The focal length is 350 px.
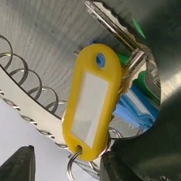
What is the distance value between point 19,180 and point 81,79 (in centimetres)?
4.6

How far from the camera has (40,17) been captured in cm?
16.8

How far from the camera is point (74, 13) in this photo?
14.0 centimetres

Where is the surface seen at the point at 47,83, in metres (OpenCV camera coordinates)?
(-0.034, -0.005, 0.272)

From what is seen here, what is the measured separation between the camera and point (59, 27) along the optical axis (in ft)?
0.529

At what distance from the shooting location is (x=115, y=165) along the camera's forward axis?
0.381 feet

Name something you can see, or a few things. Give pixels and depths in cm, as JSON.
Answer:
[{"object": "yellow tag", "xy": [90, 100], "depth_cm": 13.3}]

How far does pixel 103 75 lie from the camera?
0.125 meters

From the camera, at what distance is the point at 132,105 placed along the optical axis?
0.546 ft

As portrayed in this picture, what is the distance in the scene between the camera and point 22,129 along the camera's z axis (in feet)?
2.490

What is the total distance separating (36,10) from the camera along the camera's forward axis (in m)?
0.163

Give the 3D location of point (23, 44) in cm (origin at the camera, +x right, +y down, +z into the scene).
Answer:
(-4.4, -2.9, 23.0)
